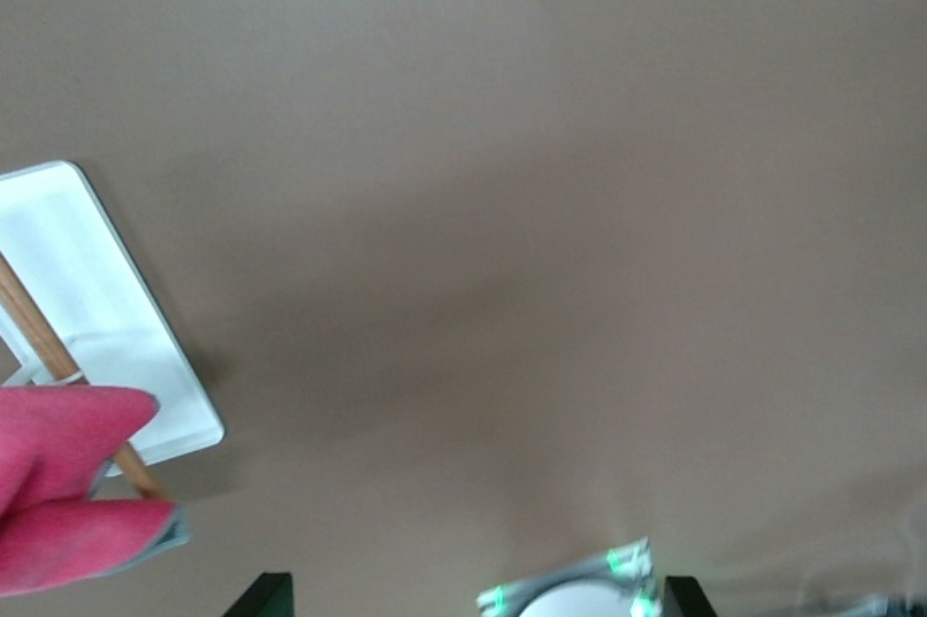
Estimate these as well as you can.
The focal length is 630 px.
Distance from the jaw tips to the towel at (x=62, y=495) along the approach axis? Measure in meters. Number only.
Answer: 0.22
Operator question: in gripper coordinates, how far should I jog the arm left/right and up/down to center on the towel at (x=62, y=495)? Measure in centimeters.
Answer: left by 27 and down by 5
